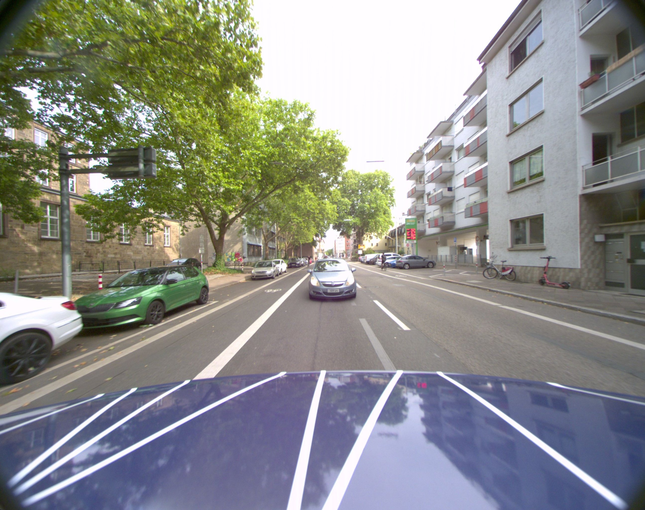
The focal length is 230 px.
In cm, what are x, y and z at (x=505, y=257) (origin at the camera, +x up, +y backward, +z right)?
(-1, -1165, 934)

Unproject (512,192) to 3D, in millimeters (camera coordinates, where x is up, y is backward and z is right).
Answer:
(3152, -11054, 9199)

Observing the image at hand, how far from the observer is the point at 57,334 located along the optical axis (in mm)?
3588

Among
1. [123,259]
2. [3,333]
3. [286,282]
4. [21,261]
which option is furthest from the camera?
[123,259]

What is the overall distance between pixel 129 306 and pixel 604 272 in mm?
14781

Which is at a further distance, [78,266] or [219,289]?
[78,266]

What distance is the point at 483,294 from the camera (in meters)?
9.35

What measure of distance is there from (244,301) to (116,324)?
14.1 ft

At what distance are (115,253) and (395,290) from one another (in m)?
30.7

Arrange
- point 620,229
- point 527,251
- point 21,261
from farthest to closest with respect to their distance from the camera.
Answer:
point 21,261 → point 527,251 → point 620,229

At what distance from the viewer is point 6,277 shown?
16700 millimetres

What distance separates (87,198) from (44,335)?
68.9 feet

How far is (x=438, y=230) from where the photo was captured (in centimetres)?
2902

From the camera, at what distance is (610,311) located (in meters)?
6.00

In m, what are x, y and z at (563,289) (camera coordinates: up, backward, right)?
(-1.19, -8.46, 8.97)

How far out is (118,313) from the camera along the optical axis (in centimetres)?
499

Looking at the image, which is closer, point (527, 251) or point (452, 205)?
point (527, 251)

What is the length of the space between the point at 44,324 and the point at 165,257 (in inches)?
1396

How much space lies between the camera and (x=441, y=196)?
82.3 feet

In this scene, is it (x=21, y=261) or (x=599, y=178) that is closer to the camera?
(x=599, y=178)

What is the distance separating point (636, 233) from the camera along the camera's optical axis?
7150 millimetres

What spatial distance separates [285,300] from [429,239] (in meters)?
33.3

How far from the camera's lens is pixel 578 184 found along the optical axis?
8213 millimetres
